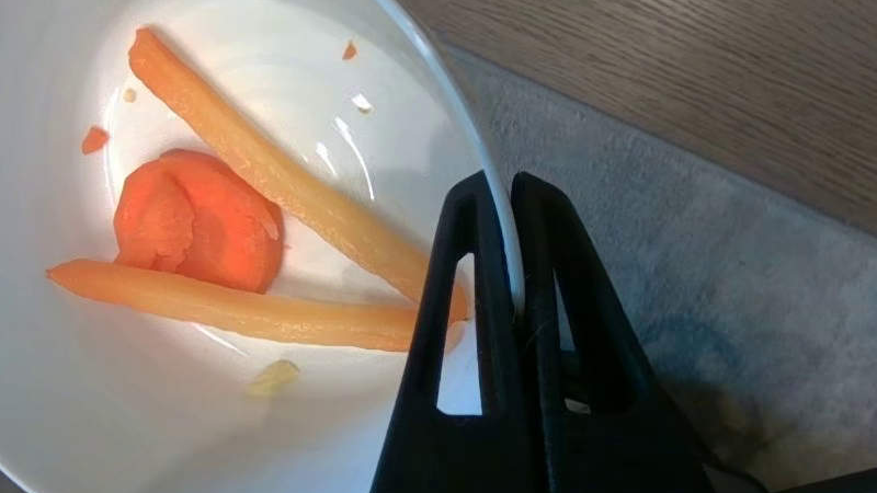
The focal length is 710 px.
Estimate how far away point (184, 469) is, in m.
0.145
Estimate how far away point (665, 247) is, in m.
0.737
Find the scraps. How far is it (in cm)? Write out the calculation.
Position in the image: (198, 222)
Edge pixels: (120, 199), (284, 235)
Size in pixels = √((284 − 120)² + (235 − 199)²) = 168 px
Actual size ≈ 3.5 cm
Distance from the camera = focal length × actual size ÷ size in pixels = 710 × 3.5 ÷ 168 = 14.8 cm
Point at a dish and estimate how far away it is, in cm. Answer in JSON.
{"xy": [19, 337], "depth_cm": 14.2}
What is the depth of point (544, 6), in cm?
70.6
